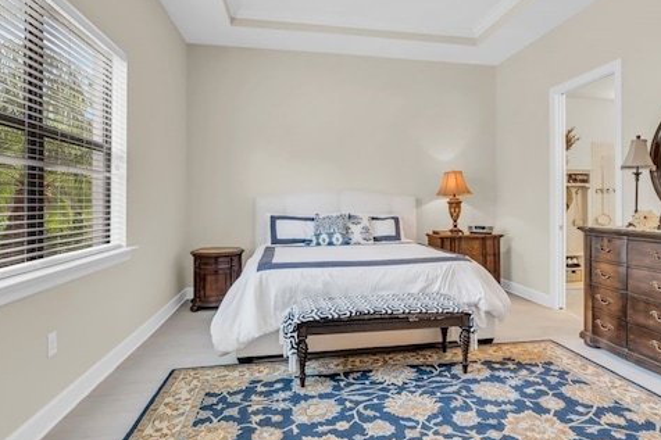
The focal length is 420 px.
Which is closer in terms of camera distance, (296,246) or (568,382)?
(568,382)

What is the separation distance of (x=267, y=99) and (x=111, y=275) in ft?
9.29

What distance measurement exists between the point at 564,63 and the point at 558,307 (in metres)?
2.48

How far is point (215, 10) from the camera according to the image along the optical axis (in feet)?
13.1

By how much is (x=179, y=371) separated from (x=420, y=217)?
132 inches

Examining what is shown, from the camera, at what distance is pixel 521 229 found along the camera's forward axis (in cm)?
483

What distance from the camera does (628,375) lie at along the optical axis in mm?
2569

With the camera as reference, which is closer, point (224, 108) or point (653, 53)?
point (653, 53)

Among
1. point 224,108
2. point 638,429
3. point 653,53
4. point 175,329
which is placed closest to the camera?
point 638,429

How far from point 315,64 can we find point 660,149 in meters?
3.66

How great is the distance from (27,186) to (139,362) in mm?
1474

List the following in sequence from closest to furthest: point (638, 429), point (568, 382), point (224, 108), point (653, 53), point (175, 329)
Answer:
point (638, 429)
point (568, 382)
point (653, 53)
point (175, 329)
point (224, 108)

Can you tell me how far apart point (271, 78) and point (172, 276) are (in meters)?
2.49

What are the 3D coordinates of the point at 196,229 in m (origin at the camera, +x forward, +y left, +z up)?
(5.02, 1.52, -0.10)

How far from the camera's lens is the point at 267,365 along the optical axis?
2.96m

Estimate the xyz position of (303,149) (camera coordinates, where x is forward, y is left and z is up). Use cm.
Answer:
(507, 31, 86)

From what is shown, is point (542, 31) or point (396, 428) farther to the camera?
point (542, 31)

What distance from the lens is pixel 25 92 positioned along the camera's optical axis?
2100mm

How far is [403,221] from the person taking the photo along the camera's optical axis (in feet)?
16.9

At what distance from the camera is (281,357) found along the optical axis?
3.07m

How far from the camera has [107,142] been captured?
9.86 ft

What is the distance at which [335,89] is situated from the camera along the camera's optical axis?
16.7ft

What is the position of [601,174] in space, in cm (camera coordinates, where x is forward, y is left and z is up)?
(561, -385, 65)
